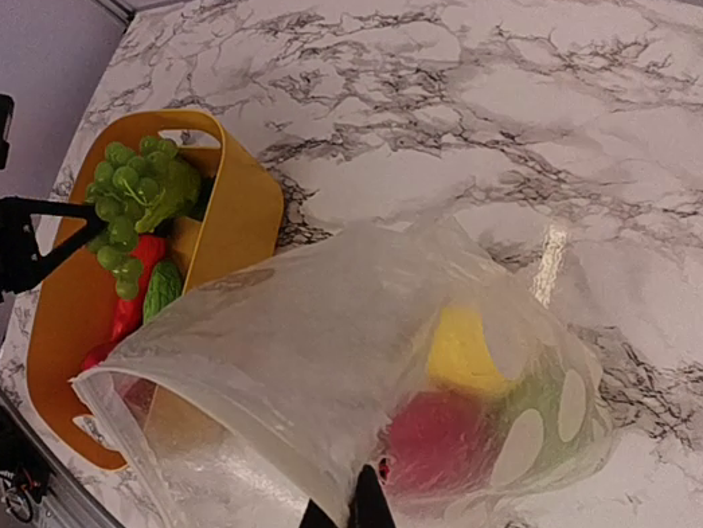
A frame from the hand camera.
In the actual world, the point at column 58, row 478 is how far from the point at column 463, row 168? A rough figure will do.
63 centimeters
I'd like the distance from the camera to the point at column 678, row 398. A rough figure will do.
27 centimeters
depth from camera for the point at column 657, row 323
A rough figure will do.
29 centimeters
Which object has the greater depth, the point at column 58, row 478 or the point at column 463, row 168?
The point at column 58, row 478
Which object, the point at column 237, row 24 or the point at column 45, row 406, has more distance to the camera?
The point at column 237, row 24
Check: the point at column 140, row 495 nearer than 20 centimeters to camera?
Nope
